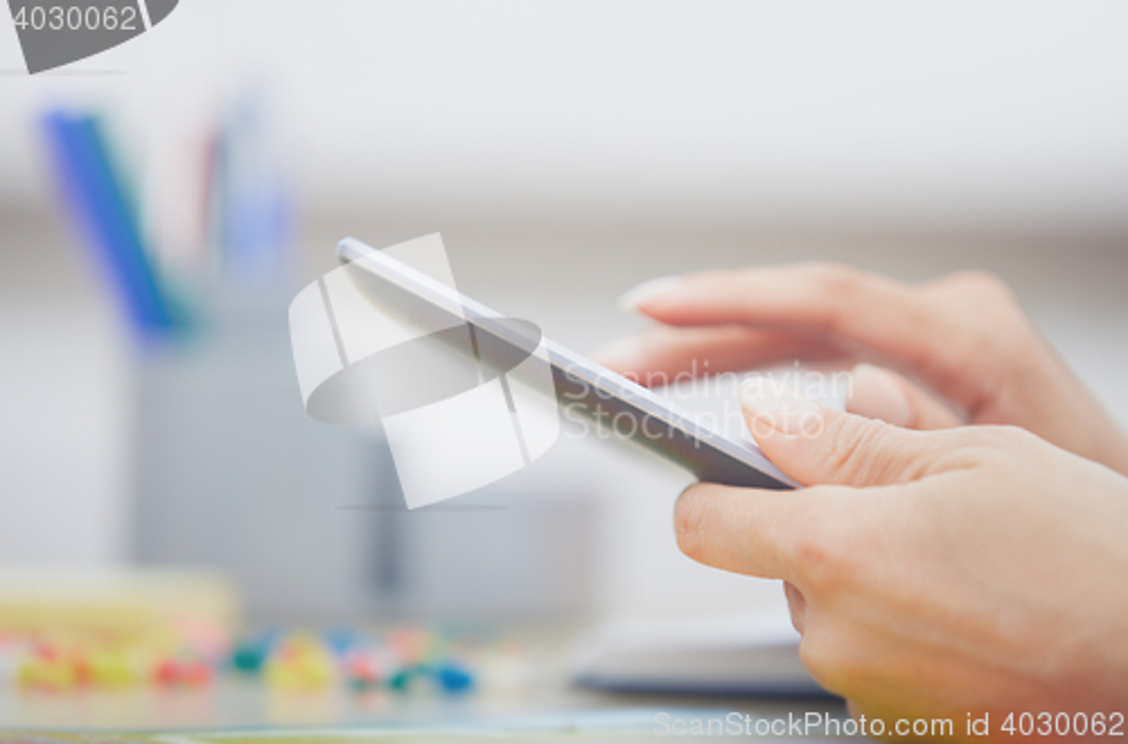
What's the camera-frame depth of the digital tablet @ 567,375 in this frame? ~0.387 meters
